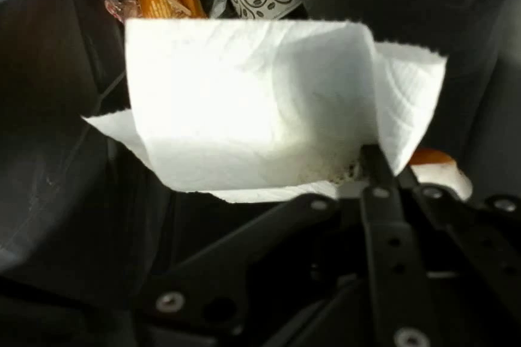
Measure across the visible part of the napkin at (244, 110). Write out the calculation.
Actual span ≈ 11.6 cm
Opposite edges: (130, 109), (434, 113)
Span in pixels = √((434 - 130)² + (113 - 109)²) = 304 px
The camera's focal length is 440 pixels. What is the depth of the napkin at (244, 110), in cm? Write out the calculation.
Depth = focal length × actual span / span in pixels = 440 × 11.6 / 304 = 16.8 cm
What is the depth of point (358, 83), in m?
0.160
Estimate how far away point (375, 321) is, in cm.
7.2
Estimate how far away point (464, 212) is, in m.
0.117
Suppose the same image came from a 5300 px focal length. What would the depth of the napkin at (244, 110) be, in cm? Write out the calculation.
Depth = focal length × actual span / span in pixels = 5300 × 11.6 / 304 = 202.2 cm
